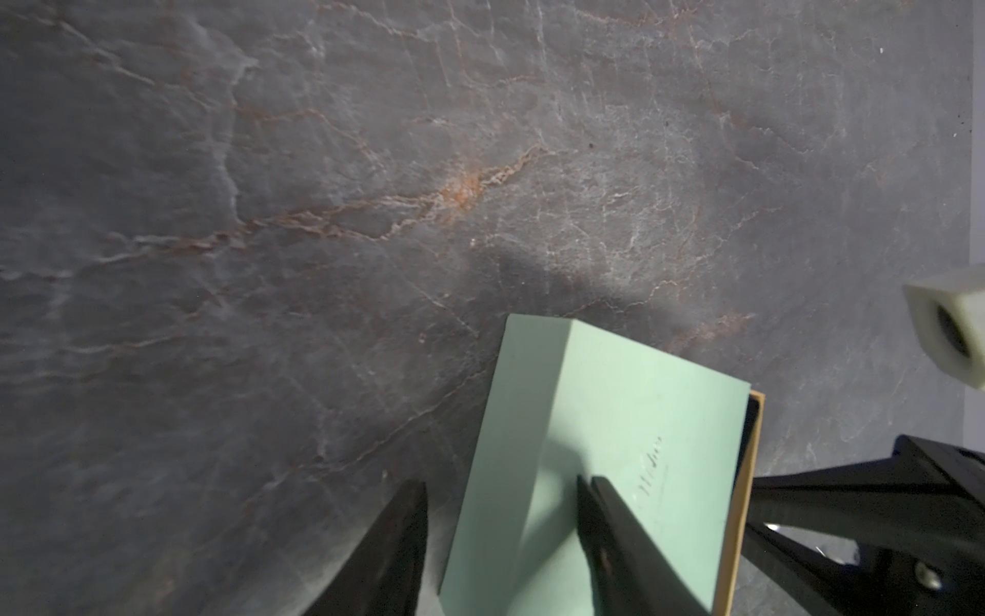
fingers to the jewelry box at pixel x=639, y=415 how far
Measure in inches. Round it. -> 2
